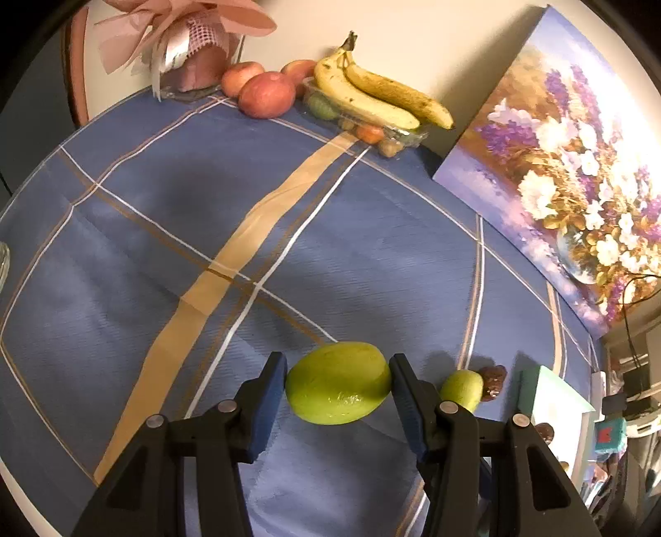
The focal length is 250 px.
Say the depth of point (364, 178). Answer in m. approx. 0.276 m
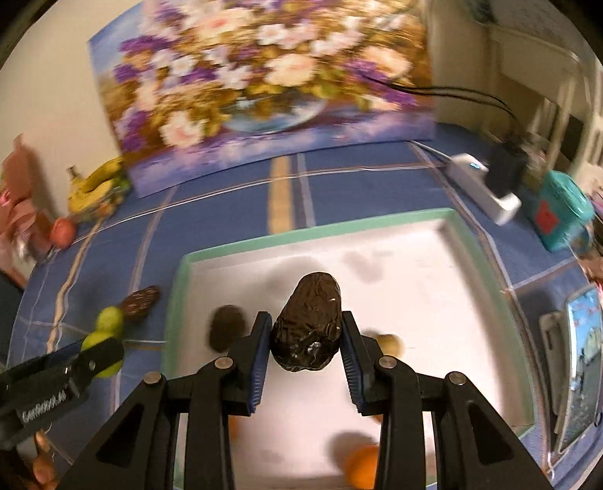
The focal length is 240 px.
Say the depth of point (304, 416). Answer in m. approx. 0.148 m
